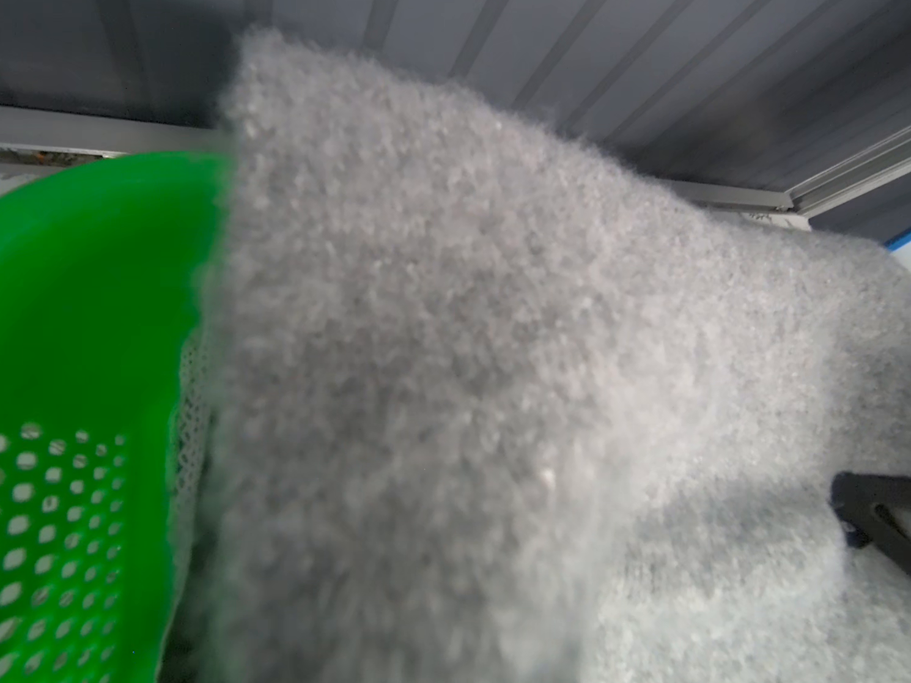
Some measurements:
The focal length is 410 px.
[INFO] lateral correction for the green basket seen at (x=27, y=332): left
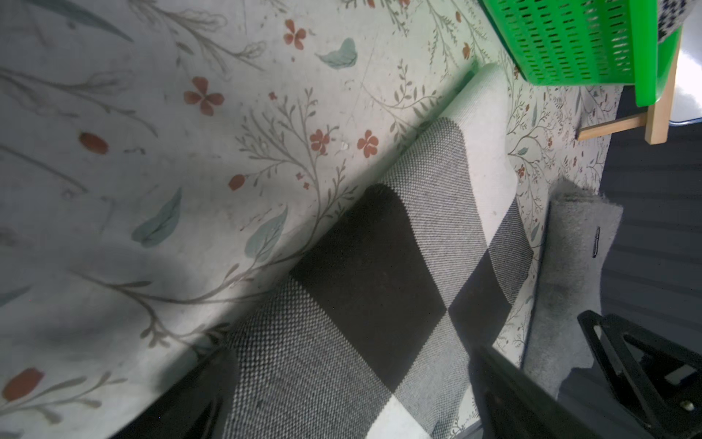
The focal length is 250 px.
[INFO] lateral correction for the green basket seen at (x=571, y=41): right
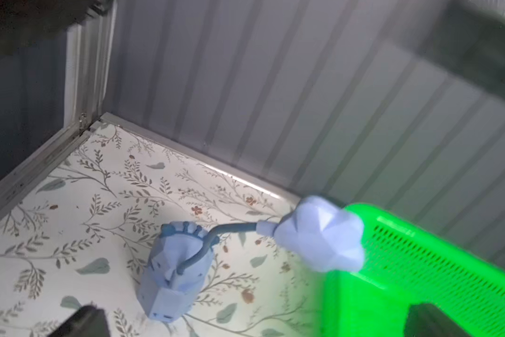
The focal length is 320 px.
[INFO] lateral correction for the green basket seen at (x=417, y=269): right
